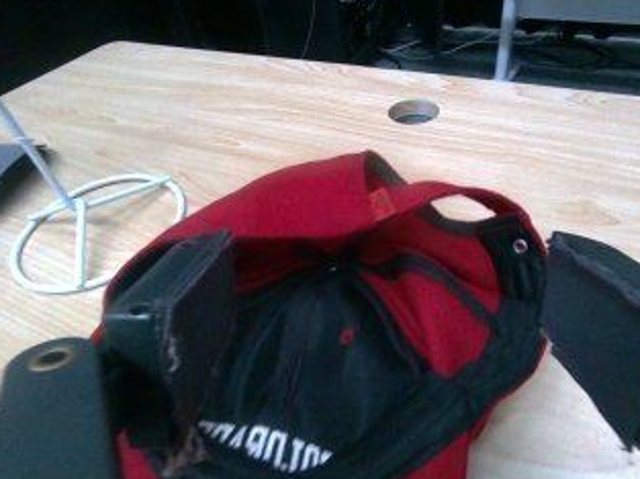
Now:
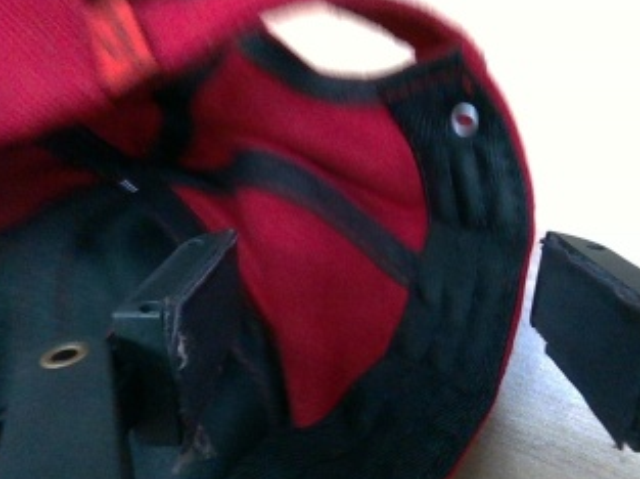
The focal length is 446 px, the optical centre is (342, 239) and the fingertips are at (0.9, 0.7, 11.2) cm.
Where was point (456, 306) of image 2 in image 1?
[516, 335]
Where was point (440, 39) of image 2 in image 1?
[509, 209]
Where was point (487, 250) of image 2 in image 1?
[532, 311]
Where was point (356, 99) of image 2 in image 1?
[464, 233]
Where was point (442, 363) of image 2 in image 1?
[506, 360]
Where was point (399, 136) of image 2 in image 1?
[485, 252]
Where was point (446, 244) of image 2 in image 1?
[510, 307]
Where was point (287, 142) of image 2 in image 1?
[429, 251]
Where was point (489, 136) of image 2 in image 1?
[533, 254]
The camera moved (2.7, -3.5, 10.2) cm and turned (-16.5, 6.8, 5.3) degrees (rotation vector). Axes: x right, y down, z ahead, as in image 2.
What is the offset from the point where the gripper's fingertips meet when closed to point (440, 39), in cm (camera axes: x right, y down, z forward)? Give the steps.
Same point in image 1: (509, 209)
Lens distortion: small, but the shift is too small to rely on once the turn is undone
Estimated depth ≈ 9.6 cm
Right of the camera = (x − centre x) × depth ÷ focal length = (440 − 342) × 9.6 ÷ 446 = 2.1 cm
Down from the camera = (y − centre y) × depth ÷ focal length = (39 − 239) × 9.6 ÷ 446 = -4.3 cm
Offset = (right, down, depth) − fingertips = (2.1, -4.3, 9.6) − (0.9, 0.7, 11.2) = (1.2, -5.0, -1.6) cm
Between the fingers? no
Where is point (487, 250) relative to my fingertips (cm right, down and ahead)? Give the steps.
Same point in image 1: (532, 311)
Lens distortion: small
Corrected for the turn = (532, 311) rotated by (16.5, -6.8, -5.3) degrees = (472, 167)
Parallax in y = 167 − 250 = -83 px
Pixels from centre = 167 − 239 = -72 px
Depth = (focal length × move down − pixels from centre × move ahead) ÷ parallax = (446 × (-3.5) − (-72) × 10.2) ÷ (-83) = (-1561 − (-734.4)) ÷ (-83) = -826.6 ÷ (-83) = 10.0 cm
Right of the camera = (x − centre x) × depth ÷ focal length = (487 − 342) × 10.0 ÷ 446 = 3.3 cm
Down from the camera = (y − centre y) × depth ÷ focal length = (250 − 239) × 10.0 ÷ 446 = 0.2 cm
Offset = (right, down, depth) − fingertips = (3.3, 0.2, 10.0) − (0.9, 0.7, 11.2) = (2.4, -0.5, -1.2) cm
Between the fingers? maybe
